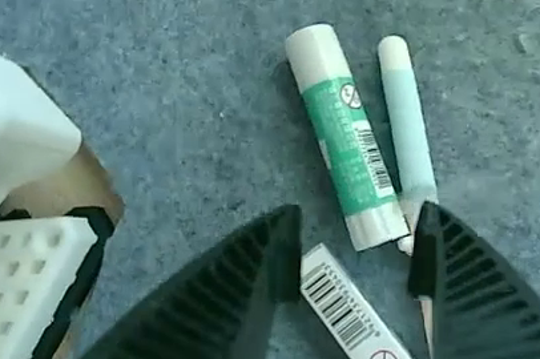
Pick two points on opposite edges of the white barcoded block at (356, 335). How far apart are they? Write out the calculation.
Actual size ≈ 1.5 cm
Edge pixels: (340, 348), (379, 318)
Size in pixels = √((379 − 340)² + (348 − 318)²) = 49 px
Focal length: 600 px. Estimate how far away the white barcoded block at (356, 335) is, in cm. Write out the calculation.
Depth = focal length × actual size / size in pixels = 600 × 1.5 / 49 = 18.4 cm
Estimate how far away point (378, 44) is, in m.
0.230
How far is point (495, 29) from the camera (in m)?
0.230
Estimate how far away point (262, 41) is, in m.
0.231
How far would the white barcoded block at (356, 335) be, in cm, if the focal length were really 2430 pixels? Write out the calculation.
Depth = focal length × actual size / size in pixels = 2430 × 1.5 / 49 = 74.4 cm
